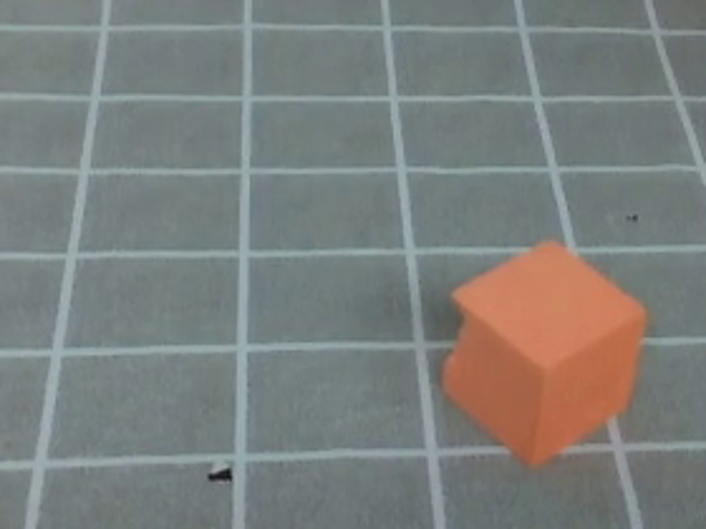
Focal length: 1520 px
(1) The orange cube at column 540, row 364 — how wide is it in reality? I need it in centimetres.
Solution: 5.3 cm
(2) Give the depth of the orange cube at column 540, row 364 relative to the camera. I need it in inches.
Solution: 14.6 in
